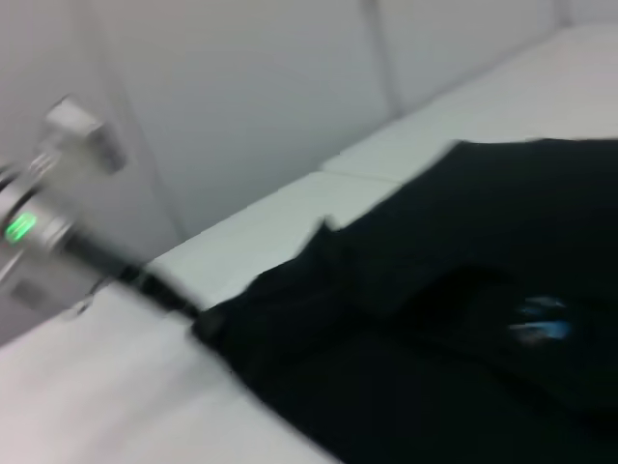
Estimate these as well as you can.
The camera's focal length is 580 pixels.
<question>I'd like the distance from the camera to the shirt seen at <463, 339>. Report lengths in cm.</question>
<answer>39.8 centimetres</answer>
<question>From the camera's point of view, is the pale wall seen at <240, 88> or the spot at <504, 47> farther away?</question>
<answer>The spot at <504, 47></answer>
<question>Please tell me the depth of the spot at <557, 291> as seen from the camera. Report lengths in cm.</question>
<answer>40.9 centimetres</answer>
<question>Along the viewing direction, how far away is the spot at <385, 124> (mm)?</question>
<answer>983 millimetres</answer>
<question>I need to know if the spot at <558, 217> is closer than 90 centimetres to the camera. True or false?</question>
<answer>True</answer>
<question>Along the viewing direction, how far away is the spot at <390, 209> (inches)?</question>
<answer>25.1 inches</answer>
